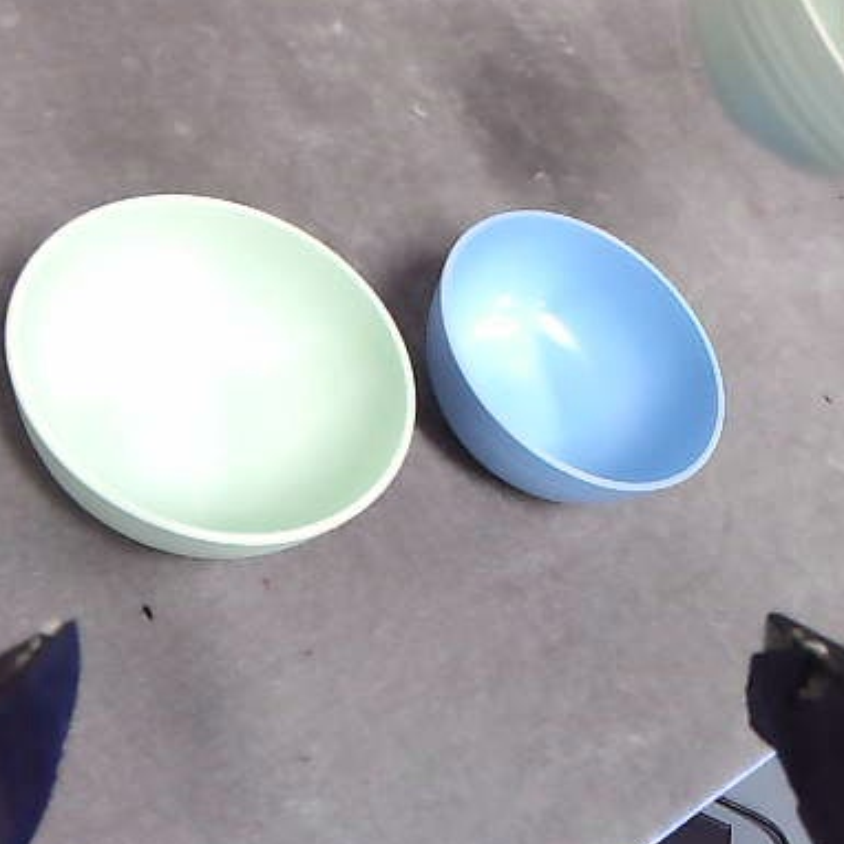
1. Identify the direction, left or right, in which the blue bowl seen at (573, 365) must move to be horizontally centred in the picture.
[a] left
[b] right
a
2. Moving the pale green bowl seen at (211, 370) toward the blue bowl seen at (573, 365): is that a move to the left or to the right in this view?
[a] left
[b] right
b
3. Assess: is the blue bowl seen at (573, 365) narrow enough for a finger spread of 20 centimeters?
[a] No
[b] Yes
b
